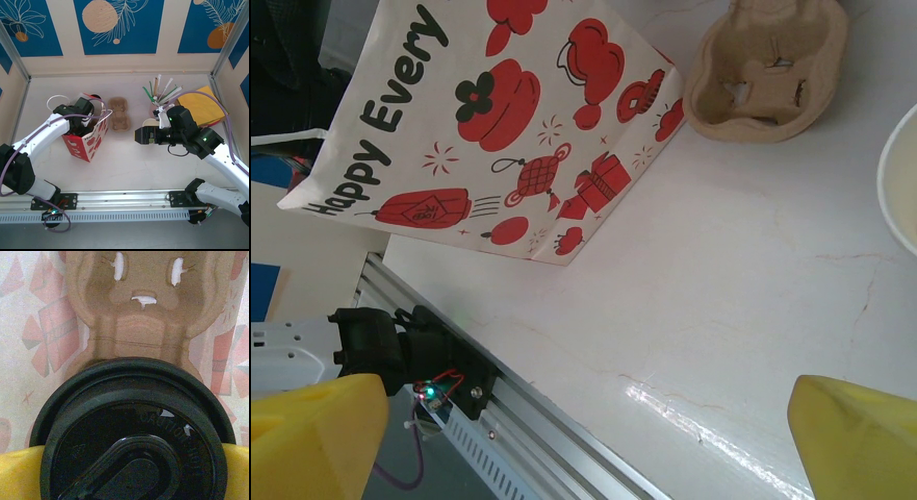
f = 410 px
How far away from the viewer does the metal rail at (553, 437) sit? 40.9 cm
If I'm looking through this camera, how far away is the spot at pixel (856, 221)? 27.6 cm
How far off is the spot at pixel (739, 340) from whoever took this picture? 31.1 cm
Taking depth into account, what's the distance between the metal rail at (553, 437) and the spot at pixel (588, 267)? 17.5 cm
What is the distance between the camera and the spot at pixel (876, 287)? 26.3 cm
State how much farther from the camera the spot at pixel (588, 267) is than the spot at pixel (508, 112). 16.1 cm
